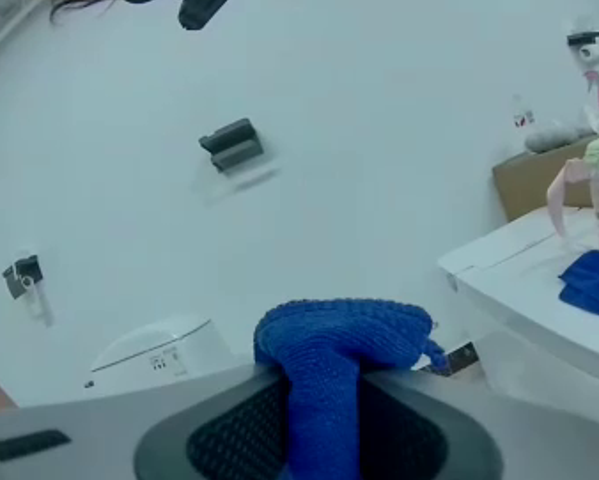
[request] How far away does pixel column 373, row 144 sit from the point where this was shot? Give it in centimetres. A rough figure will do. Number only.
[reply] 84
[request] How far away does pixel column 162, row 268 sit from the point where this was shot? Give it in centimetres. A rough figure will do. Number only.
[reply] 93
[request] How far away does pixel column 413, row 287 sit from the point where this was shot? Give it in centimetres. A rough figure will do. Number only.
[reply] 86
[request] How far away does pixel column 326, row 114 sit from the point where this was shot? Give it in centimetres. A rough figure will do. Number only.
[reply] 85
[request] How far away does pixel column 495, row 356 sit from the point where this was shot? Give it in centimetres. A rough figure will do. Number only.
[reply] 47
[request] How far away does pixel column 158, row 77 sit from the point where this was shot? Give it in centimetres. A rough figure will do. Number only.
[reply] 90
